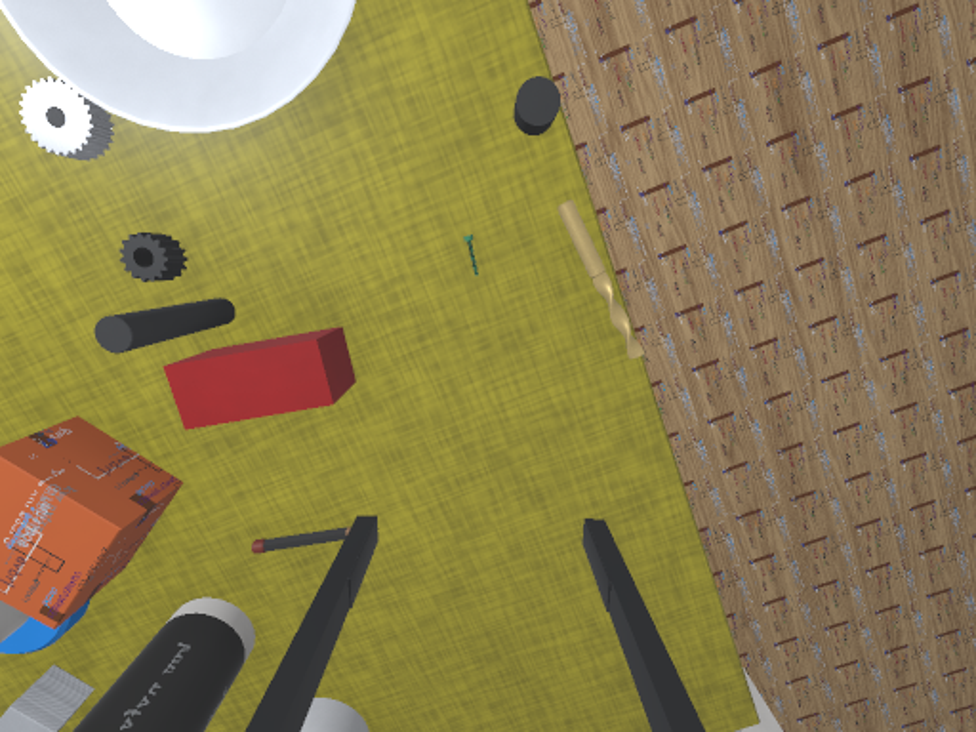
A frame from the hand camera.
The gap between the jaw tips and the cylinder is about 18.1 centimetres.
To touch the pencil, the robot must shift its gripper 12.4 centimetres left, 9.0 centimetres down and 13.7 centimetres forward.
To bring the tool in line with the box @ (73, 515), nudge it left.
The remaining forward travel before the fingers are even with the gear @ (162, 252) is 12.1 centimetres.
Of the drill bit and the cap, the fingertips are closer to the drill bit.
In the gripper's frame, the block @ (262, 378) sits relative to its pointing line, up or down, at 3.3 centimetres up.
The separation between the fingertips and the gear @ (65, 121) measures 30.5 centimetres.
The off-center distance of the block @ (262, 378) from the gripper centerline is 11.9 centimetres left.
